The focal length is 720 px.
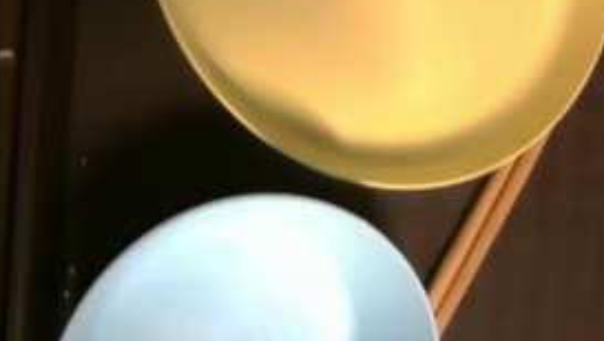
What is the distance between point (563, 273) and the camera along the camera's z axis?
30.3 cm

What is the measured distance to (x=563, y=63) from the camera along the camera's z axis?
28.0cm

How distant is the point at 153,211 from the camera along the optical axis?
0.803 feet

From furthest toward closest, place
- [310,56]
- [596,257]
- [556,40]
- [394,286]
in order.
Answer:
[596,257], [556,40], [310,56], [394,286]

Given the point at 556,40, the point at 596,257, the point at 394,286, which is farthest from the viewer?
the point at 596,257

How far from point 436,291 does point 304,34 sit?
0.366ft

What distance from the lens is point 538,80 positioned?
11.04 inches

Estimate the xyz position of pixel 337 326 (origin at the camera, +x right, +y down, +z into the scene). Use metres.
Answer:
(0.013, 0.058, 0.263)

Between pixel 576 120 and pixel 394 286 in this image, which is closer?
pixel 394 286

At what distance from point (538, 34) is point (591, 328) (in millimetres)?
133

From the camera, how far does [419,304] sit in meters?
0.232

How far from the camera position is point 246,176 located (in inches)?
10.01

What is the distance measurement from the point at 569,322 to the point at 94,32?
22.5cm

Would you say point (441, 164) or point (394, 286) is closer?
point (394, 286)

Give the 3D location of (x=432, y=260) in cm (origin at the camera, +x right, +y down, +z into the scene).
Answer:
(5.2, 3.6, 28.1)

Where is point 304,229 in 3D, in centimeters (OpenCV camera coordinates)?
(0.1, 2.0, 24.3)

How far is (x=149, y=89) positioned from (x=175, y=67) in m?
0.011

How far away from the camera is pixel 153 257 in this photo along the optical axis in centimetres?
24.0

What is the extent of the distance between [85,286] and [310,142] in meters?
0.089

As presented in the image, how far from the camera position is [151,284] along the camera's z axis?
243 mm

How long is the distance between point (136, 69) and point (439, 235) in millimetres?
130

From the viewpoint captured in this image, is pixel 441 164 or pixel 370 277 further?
pixel 441 164

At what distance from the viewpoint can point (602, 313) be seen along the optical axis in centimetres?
31.2
